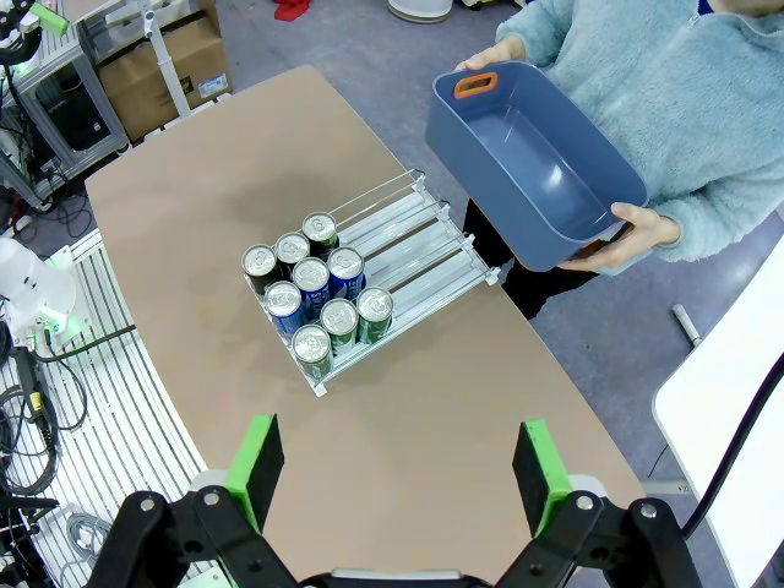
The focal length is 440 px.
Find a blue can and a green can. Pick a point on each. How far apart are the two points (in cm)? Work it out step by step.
Blue can: at (347, 263), depth ≈ 61.8 cm
Green can: at (374, 303), depth ≈ 60.4 cm
Gap in the image plane ≈ 6.8 cm
Depth gap = 61.8 − 60.4 = 1.4 cm
Total distance = √(gap in the image plane² + depth gap²) = √(6.8² + 1.4²) = 6.9 cm
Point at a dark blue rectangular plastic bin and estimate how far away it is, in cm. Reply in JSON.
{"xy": [540, 170], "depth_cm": 61.0}
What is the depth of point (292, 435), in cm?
66.8
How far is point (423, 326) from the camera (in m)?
0.745
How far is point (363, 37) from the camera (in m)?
2.182
